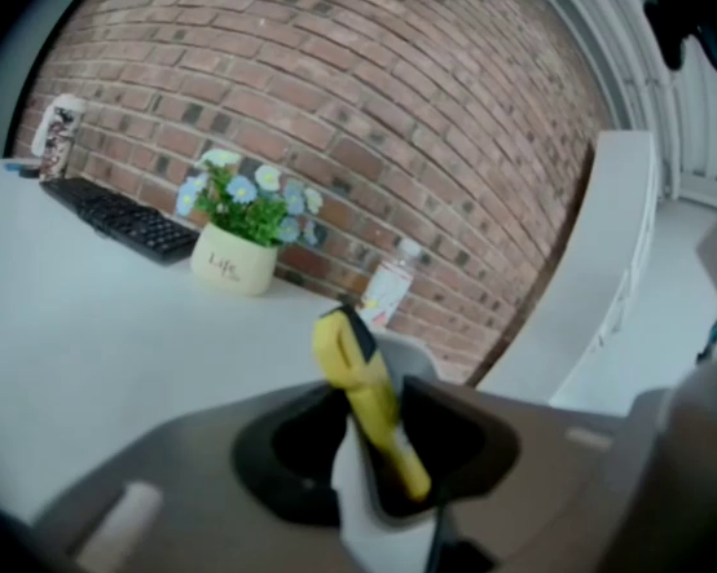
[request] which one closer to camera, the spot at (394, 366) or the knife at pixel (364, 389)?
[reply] The knife at pixel (364, 389).
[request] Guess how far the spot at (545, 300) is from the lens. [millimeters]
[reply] 514 millimeters.
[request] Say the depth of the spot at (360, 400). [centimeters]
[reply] 8.6 centimeters.
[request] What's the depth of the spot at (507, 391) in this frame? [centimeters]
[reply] 52.5 centimeters.
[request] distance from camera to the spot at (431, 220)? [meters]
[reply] 0.416 meters.
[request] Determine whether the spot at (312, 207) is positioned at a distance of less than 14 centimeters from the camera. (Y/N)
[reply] N.
